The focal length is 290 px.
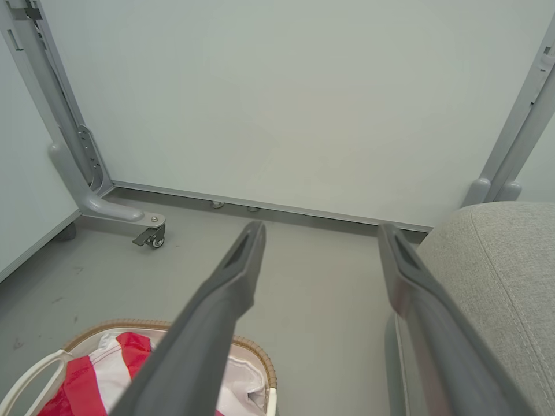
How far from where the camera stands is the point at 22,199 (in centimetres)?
59.7

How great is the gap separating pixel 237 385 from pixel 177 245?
0.416 meters

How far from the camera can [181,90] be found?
2.052 ft

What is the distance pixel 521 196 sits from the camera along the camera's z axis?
0.568 m

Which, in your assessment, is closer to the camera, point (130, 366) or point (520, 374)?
point (520, 374)

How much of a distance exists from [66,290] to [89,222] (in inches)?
9.00

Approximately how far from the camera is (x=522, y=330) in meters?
0.212

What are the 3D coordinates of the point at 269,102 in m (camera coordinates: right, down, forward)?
(-0.017, -0.218, 0.593)

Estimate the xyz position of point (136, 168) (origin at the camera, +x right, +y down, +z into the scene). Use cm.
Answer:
(-37.0, -10.4, 78.9)

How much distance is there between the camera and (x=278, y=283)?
2.124ft

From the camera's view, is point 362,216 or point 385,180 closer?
point 385,180

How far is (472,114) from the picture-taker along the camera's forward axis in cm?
50.2

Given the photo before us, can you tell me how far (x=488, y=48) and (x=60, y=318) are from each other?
94.2 centimetres

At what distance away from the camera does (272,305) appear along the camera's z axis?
604 mm

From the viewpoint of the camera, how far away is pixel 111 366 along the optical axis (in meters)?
0.407

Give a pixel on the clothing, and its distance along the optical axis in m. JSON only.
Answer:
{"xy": [88, 376], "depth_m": 0.393}

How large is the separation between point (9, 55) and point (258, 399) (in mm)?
710

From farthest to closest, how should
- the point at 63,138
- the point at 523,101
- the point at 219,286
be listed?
the point at 63,138
the point at 523,101
the point at 219,286
